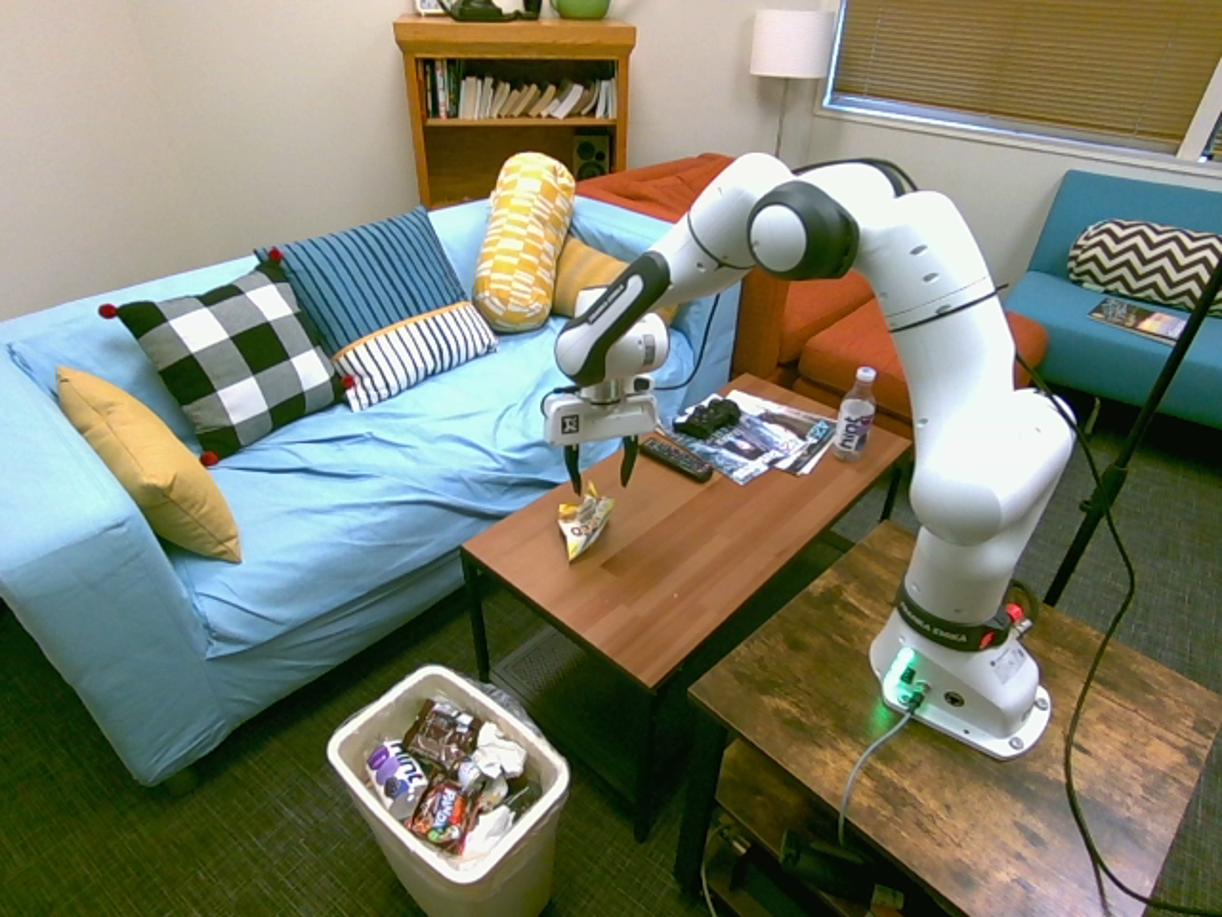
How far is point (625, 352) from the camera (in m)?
1.095
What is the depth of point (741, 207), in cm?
87.3
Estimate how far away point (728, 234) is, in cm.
89.8
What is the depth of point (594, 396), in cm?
122.0
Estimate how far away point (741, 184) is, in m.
0.864
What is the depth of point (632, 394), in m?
1.259
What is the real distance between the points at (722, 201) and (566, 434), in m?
0.486
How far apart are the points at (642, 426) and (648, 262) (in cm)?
38.9
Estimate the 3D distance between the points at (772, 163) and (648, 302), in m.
0.223
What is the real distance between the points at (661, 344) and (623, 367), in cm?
7.4
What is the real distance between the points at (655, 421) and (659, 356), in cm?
18.7
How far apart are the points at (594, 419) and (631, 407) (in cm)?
6.9
